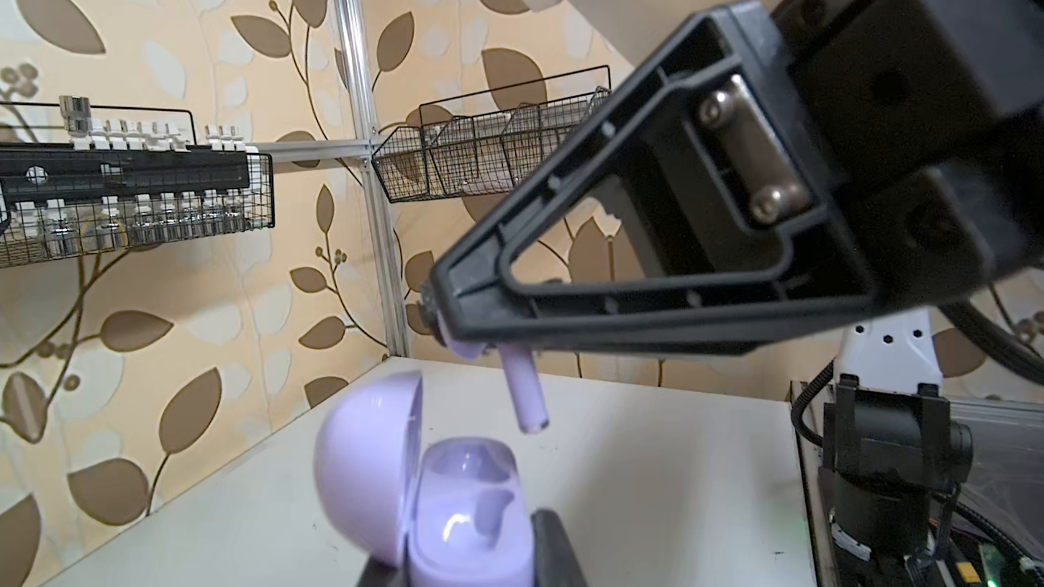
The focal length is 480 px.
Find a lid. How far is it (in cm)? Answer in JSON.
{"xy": [371, 431], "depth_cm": 7.6}
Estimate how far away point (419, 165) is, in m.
0.909
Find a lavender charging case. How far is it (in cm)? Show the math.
Position in the image: (434, 508)
Endpoints: (388, 564), (520, 485)
Span in the image = sqrt((520 - 388)**2 + (564 - 485)**2) = 154 px
Real span ~ 2.3 cm
Distance from the camera = focal length * real span / span in the image = 480 * 2.3 / 154 = 7.2 cm
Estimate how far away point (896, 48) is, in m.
0.081
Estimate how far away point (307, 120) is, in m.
0.868
